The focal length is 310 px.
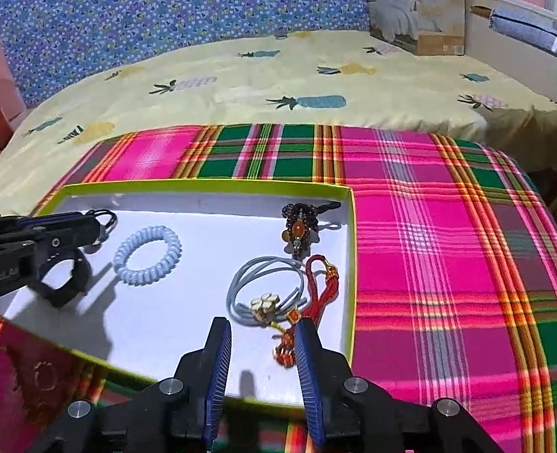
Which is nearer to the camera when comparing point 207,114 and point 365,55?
point 207,114

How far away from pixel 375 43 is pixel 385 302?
4.476 ft

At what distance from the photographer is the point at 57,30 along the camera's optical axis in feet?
2.891

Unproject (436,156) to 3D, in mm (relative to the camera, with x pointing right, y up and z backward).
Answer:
(172, 78, -298)

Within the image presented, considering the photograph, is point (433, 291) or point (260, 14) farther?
point (260, 14)

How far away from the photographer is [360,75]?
2.513 ft

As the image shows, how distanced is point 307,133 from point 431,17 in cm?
114.4

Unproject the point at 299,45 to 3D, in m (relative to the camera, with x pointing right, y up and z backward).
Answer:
(0.094, 0.743, -1.100)

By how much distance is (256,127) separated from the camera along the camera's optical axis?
363 mm

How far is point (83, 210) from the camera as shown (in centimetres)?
27.7

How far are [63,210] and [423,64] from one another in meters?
1.169

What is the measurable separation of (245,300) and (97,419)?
0.436 feet

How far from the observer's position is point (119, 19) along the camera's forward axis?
3.195ft

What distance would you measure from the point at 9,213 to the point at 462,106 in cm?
102.3

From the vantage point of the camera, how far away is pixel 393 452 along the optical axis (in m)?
0.051

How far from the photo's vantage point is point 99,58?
1.055 metres

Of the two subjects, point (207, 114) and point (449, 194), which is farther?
point (207, 114)

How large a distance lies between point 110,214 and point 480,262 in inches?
12.76

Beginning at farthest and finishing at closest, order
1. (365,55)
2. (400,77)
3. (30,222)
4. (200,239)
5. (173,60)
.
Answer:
(173,60)
(365,55)
(400,77)
(200,239)
(30,222)

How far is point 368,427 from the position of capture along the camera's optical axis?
6.0 cm

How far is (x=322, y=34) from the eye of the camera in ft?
3.969

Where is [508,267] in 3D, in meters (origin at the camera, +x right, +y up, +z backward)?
(0.181, -0.028, -0.190)

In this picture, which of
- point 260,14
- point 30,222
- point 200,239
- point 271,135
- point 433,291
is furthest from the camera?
point 260,14
